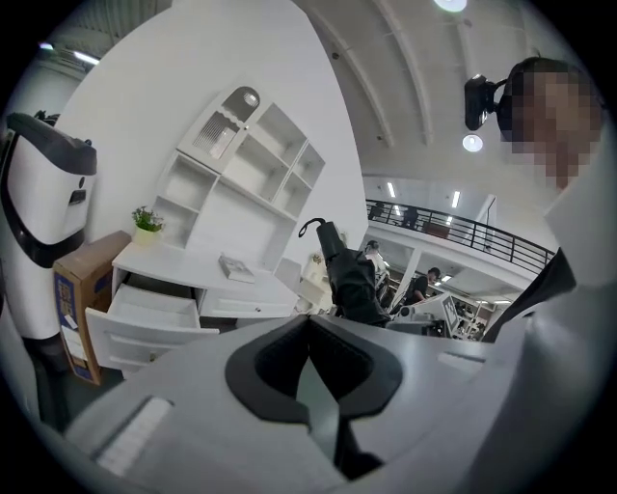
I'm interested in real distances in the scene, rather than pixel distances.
est. distance pixel column 326, row 117 to pixel column 390, row 208 ... 460cm.
deeper object, pixel column 262, row 283 vs pixel column 396, row 129 ... Pixel column 396, row 129.
distance between pixel column 356, row 157 and pixel column 262, row 283 ... 230cm.
